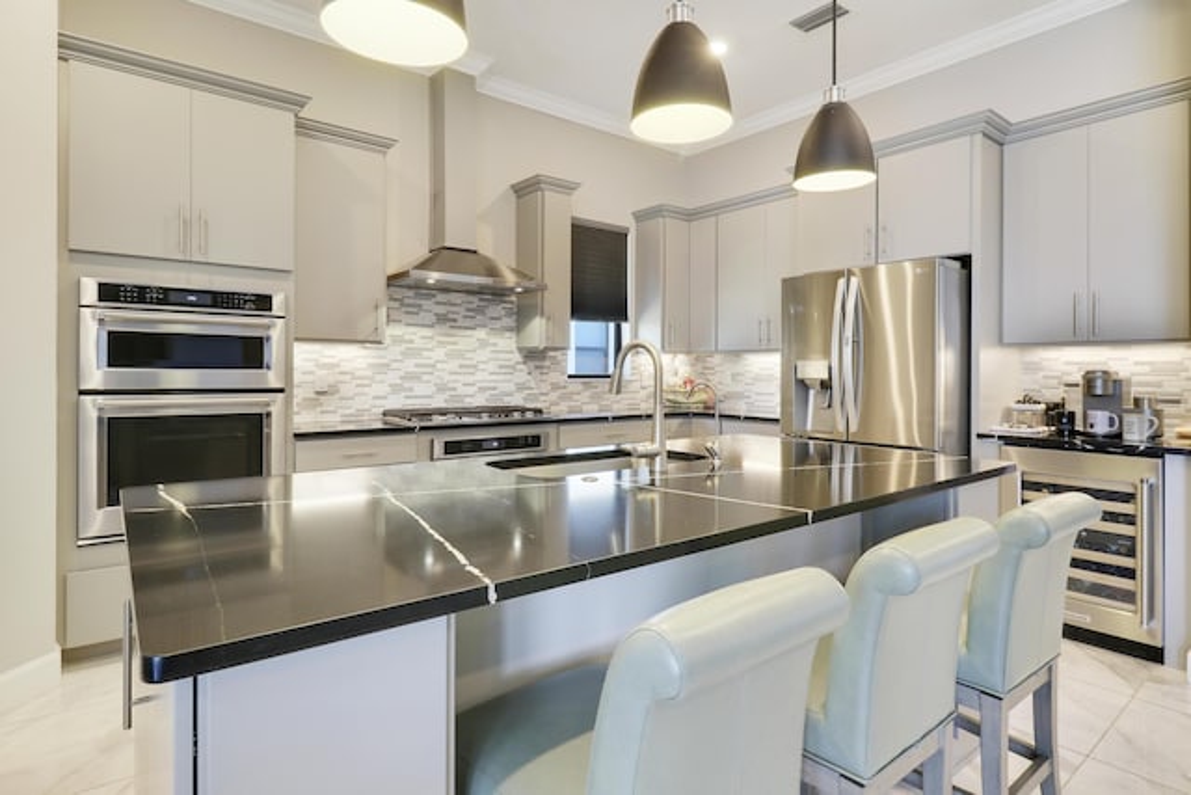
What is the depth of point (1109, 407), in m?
3.396
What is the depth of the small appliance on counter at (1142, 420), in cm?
317.7
